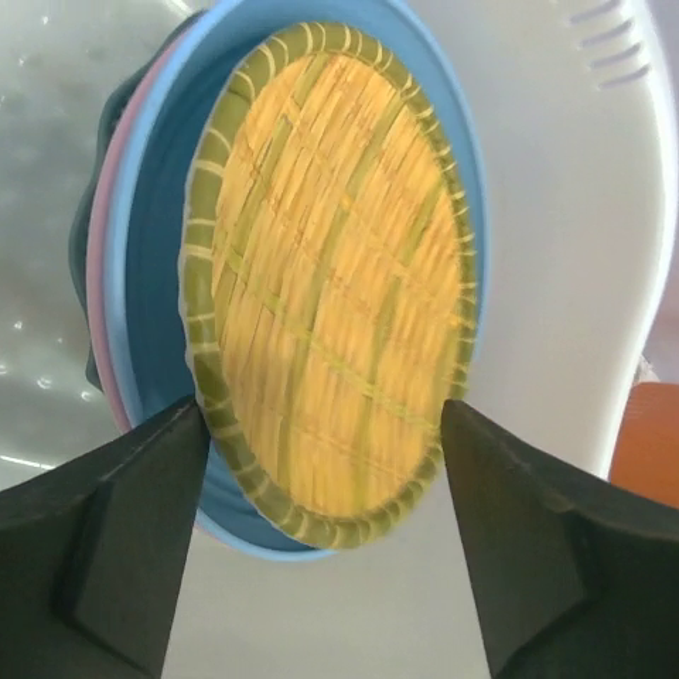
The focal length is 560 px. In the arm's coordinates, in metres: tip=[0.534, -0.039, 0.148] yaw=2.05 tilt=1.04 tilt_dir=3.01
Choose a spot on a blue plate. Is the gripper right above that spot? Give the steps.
Blue plate: pixel (146, 335)
Spot straight below the gripper: (264, 398)
Offset right in the picture ≈ -0.034 m
Offset up in the picture ≈ 0.020 m
Picture right, in the arm's axes = (cos(yaw), sin(yaw)) = (cos(2.05), sin(2.05)) = (-0.461, 0.887)
Picture up, in the arm's axes = (-sin(yaw), cos(yaw)) = (-0.887, -0.461)
Move = offset right × picture right + offset up × picture up = -0.034 × (-0.461, 0.887) + 0.020 × (-0.887, -0.461) = (-0.002, -0.039) m
Goal = tip + move = (0.534, -0.039) + (-0.002, -0.039) = (0.532, -0.078) m
Length of the move = √((-0.002)² + (-0.039)²) = 0.039 m
Lined up (within 0.02 m)? 0.039 ≥ 0.02, so no
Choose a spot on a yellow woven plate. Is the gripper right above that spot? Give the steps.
Yellow woven plate: pixel (328, 304)
Spot straight below the gripper: (264, 398)
Offset right in the picture ≈ 0.036 m
Offset up in the picture ≈ 0.028 m
Picture right, in the arm's axes = (cos(yaw), sin(yaw)) = (cos(2.05), sin(2.05)) = (-0.461, 0.887)
Picture up, in the arm's axes = (-sin(yaw), cos(yaw)) = (-0.887, -0.461)
Move = offset right × picture right + offset up × picture up = 0.036 × (-0.461, 0.887) + 0.028 × (-0.887, -0.461) = (-0.041, 0.019) m
Goal = tip + move = (0.534, -0.039) + (-0.041, 0.019) = (0.493, -0.020) m
Length of the move = √((-0.041)² + 0.019²) = 0.045 m
Lined up (within 0.02 m)? 0.045 ≥ 0.02, so no
